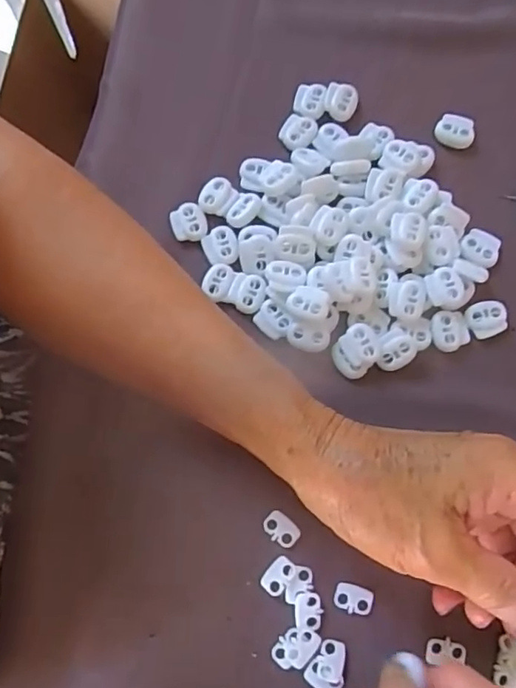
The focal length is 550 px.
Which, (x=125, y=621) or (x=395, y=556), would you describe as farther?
(x=125, y=621)

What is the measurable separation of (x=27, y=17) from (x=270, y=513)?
73.0cm

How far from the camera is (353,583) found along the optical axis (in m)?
0.27

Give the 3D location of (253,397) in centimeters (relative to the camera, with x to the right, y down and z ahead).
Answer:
(-0.2, 2.3, 23.3)

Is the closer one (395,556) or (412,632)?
(395,556)

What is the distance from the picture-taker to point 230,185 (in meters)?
0.32

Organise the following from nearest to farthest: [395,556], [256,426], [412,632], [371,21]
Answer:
[395,556], [256,426], [412,632], [371,21]

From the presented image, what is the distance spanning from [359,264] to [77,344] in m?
0.15

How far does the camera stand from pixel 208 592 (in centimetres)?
26.8

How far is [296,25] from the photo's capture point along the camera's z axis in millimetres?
368

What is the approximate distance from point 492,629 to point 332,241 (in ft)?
0.70

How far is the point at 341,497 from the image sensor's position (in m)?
0.21

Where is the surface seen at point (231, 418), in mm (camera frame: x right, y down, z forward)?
(-11, 33, 239)

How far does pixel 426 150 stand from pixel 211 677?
1.004ft

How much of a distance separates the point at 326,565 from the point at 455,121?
0.26m

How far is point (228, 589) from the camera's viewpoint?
0.878 ft

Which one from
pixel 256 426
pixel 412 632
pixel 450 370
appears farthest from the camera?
pixel 450 370

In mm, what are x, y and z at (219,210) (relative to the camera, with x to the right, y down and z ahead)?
(-21, -74, 320)

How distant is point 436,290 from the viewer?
11.74 inches

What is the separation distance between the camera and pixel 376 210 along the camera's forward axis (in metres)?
0.31

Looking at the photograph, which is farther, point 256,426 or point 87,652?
point 87,652

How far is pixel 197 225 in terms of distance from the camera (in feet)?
1.04

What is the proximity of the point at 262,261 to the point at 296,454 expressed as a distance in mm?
123
